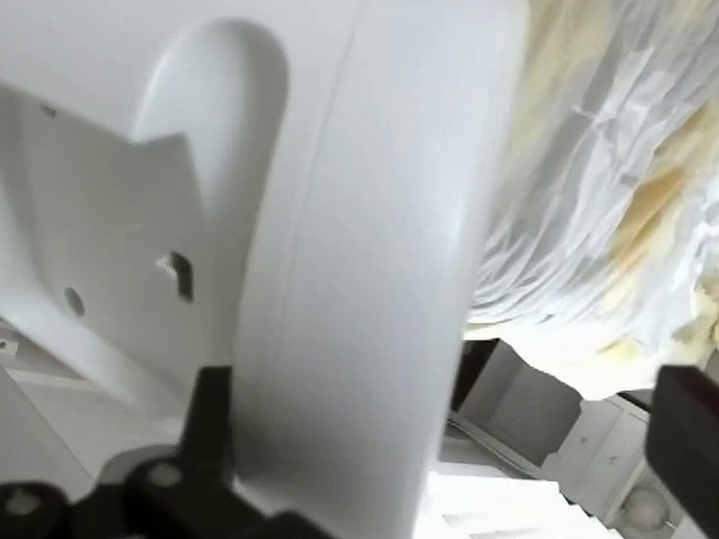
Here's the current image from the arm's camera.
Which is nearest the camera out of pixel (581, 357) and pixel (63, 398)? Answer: pixel (63, 398)
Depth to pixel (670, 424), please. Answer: 6.3 in
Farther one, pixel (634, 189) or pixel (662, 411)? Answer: pixel (634, 189)
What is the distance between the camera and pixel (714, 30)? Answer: 42.4 in
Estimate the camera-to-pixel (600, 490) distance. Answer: 96.9 in
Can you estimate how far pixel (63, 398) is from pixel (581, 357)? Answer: 33.0 in
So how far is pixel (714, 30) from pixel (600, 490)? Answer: 67.2 in
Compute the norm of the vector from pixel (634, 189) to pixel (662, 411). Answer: 41.8 in
